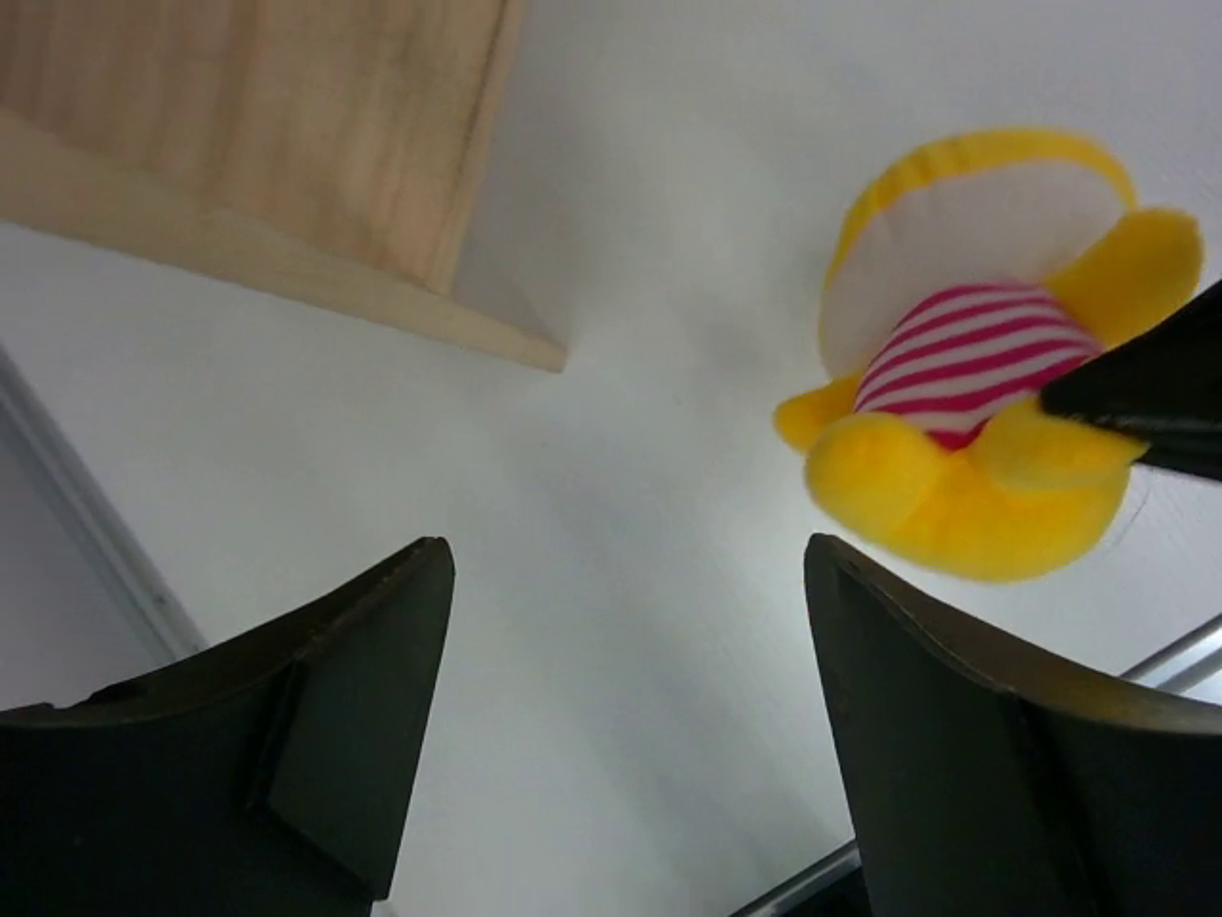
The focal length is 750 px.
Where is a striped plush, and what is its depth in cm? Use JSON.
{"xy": [982, 344], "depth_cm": 21.0}
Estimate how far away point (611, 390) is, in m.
0.450
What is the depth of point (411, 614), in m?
0.123
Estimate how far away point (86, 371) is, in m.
0.500
